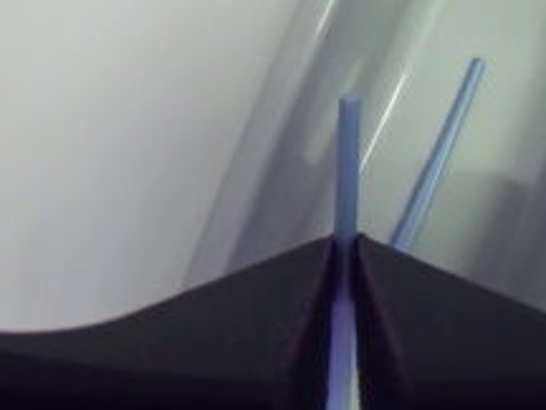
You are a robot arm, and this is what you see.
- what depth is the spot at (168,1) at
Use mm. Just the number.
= 207
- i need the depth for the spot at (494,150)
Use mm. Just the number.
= 165
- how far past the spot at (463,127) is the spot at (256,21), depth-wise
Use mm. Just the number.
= 26
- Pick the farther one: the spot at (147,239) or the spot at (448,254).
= spot at (147,239)
